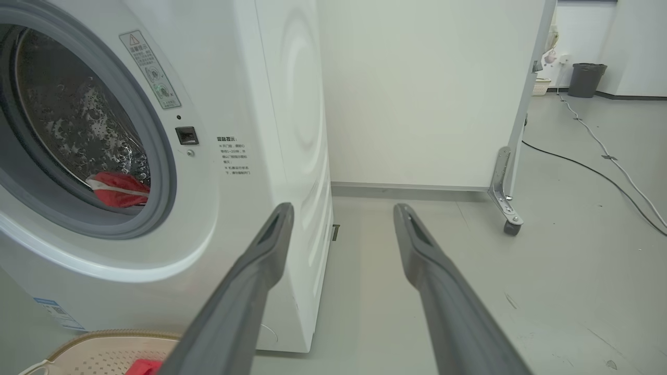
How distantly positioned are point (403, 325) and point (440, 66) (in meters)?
0.66

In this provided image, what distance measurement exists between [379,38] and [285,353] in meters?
0.78

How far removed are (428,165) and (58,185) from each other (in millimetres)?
896

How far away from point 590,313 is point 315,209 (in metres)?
0.64

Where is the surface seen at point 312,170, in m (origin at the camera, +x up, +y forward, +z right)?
(0.032, 0.502, -0.038)

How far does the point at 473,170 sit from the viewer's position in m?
0.84

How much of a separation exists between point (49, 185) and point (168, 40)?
1.223 ft

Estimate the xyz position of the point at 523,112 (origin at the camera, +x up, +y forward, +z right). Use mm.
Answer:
(216, 729, 559)

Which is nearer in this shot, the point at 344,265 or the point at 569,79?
the point at 344,265

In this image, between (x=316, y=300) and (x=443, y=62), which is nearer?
(x=316, y=300)

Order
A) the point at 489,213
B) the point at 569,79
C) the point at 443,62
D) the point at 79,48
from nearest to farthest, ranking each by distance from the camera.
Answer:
1. the point at 79,48
2. the point at 443,62
3. the point at 489,213
4. the point at 569,79

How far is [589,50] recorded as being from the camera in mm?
2218

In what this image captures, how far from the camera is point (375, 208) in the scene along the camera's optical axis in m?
0.91

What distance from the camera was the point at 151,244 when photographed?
0.38 m

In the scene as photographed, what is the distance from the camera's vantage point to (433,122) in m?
0.78

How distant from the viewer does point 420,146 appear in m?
0.82

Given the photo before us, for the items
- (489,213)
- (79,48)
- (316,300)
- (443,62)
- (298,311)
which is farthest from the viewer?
(489,213)

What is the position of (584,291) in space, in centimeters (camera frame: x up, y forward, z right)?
(-24.8, 57.4, 59.5)

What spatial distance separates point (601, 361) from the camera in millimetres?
442

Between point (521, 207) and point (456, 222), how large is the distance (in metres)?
0.27

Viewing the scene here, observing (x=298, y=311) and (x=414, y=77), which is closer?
(x=298, y=311)

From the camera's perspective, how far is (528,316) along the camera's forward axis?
534mm

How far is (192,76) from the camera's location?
232 mm
